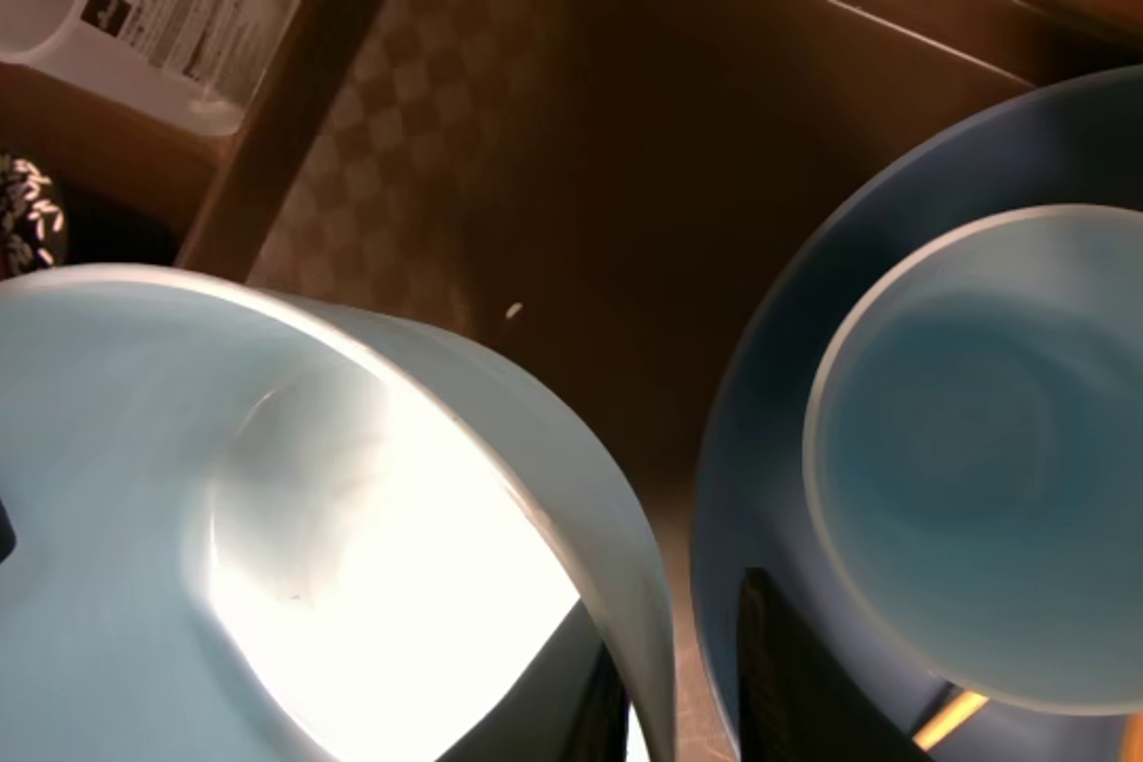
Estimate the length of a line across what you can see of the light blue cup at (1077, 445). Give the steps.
True span ≈ 7.6 cm
Opposite edges: (1077, 206), (1077, 712)
Span in the image = 712 − 206 = 506 px
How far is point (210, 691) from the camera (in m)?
0.128
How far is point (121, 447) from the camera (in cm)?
11.2
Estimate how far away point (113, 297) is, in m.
0.084
